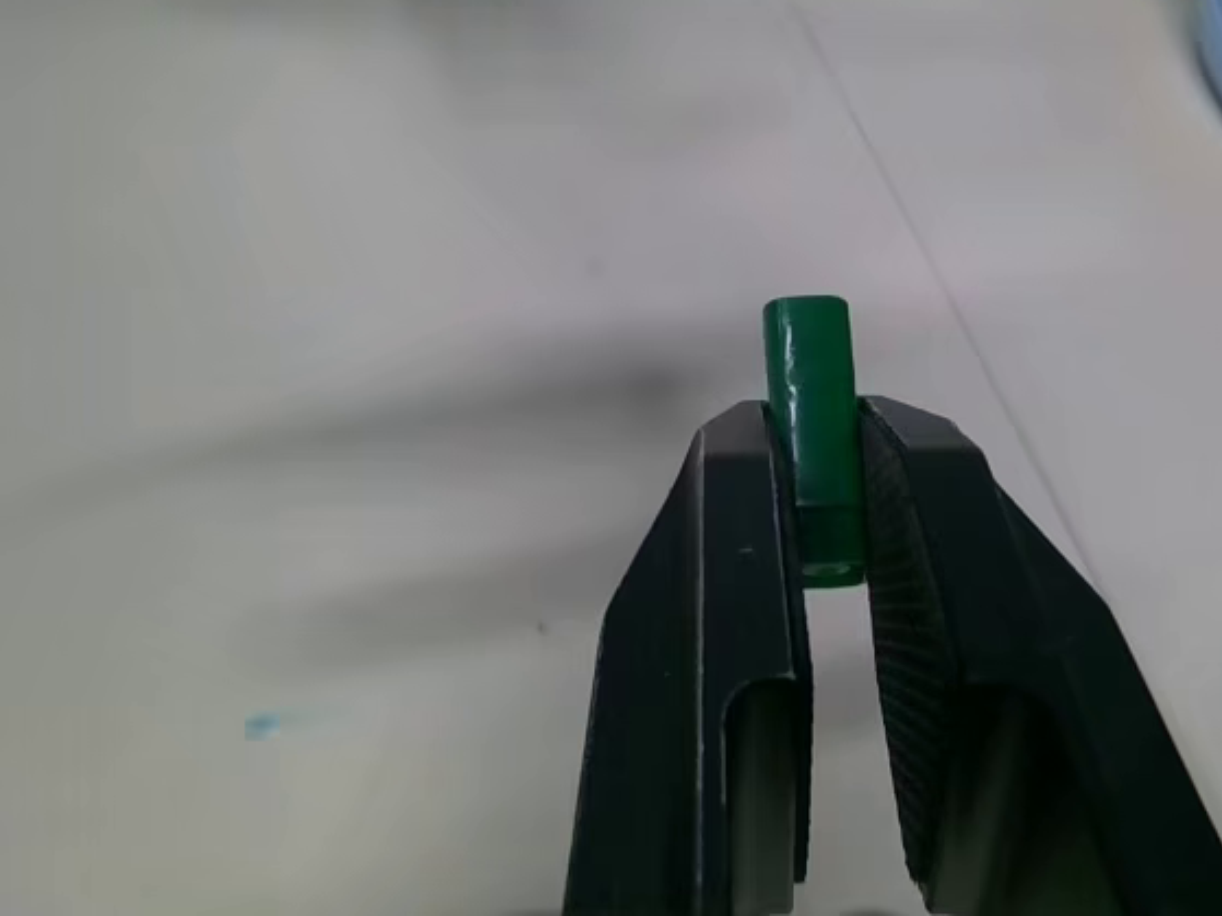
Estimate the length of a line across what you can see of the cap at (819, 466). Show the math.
Physical size ~ 3.4 cm
Opposite edges: (802, 295), (832, 587)
Apparent size = sqrt((832 - 802)**2 + (587 - 295)**2) = 294 px
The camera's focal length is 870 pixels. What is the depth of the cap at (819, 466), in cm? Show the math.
Depth = focal length * physical size / apparent size = 870 * 3.4 / 294 = 10.1 cm
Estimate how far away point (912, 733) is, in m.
0.071
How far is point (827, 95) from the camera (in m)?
0.306
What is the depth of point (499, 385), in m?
0.197
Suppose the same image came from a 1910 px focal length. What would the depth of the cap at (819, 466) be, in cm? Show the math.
Depth = focal length * physical size / apparent size = 1910 * 3.4 / 294 = 22.1 cm
